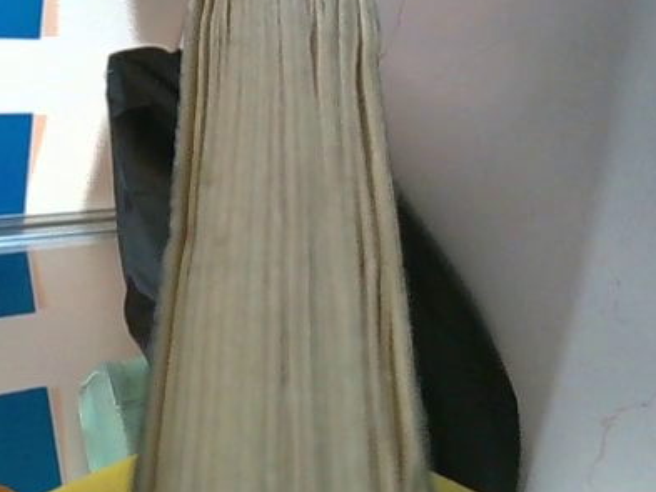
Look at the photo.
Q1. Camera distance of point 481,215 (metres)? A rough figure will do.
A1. The camera sees point 481,215 at a depth of 0.31 m.

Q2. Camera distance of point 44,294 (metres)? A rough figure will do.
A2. The camera sees point 44,294 at a depth of 0.92 m.

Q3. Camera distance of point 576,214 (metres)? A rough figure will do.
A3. The camera sees point 576,214 at a depth of 0.26 m.

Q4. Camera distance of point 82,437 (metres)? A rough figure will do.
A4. The camera sees point 82,437 at a depth of 0.86 m.

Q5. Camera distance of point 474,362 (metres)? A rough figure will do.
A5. The camera sees point 474,362 at a depth of 0.30 m.

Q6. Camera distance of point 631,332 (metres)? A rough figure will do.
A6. The camera sees point 631,332 at a depth of 0.25 m.

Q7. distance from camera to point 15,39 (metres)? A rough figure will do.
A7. The distance between the lens and point 15,39 is 0.61 m.

